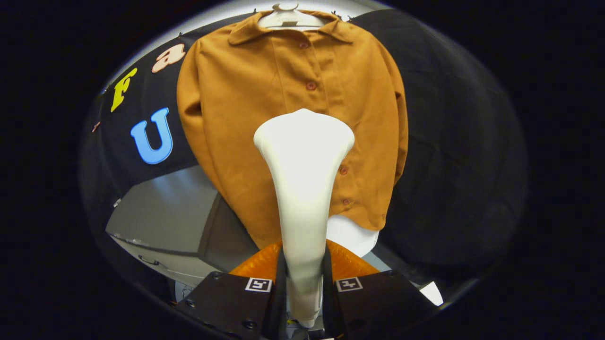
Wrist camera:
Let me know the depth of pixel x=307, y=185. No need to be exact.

The depth is 11 centimeters.

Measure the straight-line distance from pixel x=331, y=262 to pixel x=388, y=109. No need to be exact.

Close to 31 centimeters.

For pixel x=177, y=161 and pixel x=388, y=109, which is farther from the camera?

My answer is pixel x=177, y=161.

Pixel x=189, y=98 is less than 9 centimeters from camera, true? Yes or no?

No

